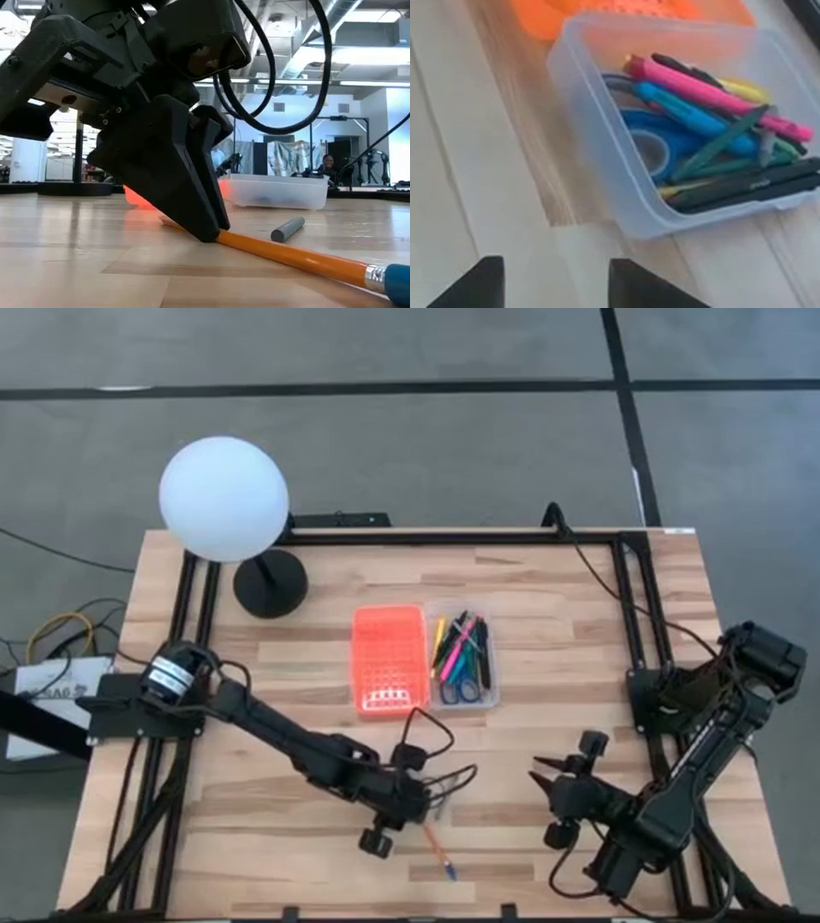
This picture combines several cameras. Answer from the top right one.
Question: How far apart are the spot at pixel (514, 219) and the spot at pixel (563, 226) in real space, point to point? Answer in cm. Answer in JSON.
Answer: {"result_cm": 2.8}

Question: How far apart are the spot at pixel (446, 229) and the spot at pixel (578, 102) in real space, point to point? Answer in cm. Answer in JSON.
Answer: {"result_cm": 10.9}

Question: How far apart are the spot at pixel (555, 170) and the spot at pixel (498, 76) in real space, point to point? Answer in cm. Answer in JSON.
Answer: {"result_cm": 6.5}

